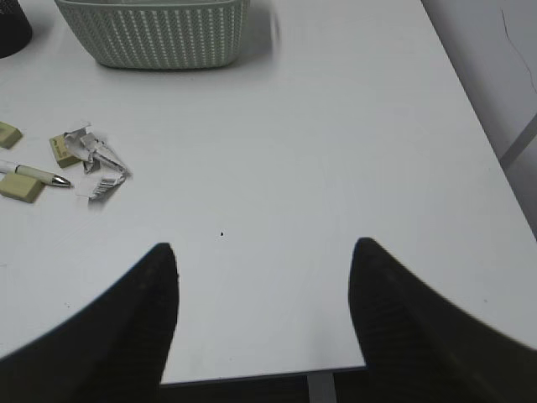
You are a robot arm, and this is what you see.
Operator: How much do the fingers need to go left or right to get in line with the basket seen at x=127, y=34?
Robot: left: 5.4 inches
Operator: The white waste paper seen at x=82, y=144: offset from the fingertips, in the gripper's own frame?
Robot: left: 6.7 inches; down: 2.1 inches; forward: 11.0 inches
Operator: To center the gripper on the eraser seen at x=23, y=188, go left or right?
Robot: left
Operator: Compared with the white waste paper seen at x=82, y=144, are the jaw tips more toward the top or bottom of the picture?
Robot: bottom
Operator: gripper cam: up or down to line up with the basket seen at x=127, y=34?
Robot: up
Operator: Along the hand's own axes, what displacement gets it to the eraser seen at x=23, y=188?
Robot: left: 8.6 inches; down: 3.4 inches; forward: 9.9 inches
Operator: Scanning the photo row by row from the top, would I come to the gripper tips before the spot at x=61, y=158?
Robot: no
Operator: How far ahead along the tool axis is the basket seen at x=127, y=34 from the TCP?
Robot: about 14.1 inches
